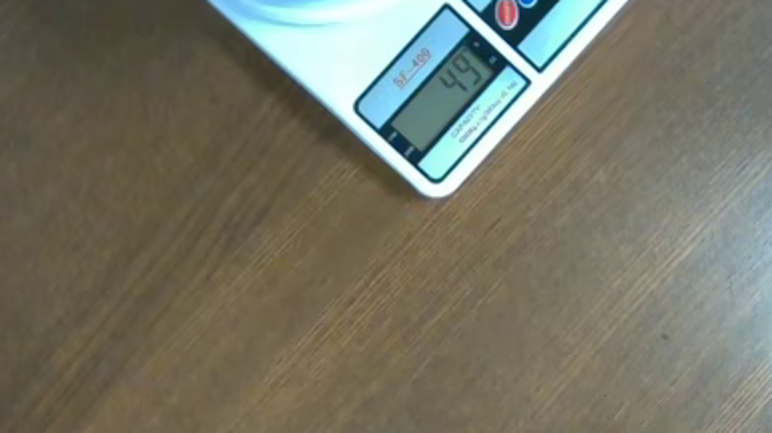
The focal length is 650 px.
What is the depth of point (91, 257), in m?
0.331
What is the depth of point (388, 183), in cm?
32.6
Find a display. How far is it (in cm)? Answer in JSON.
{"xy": [460, 79], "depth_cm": 31.0}
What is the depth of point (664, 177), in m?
0.321
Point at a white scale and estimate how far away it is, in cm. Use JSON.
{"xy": [428, 49], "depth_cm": 30.9}
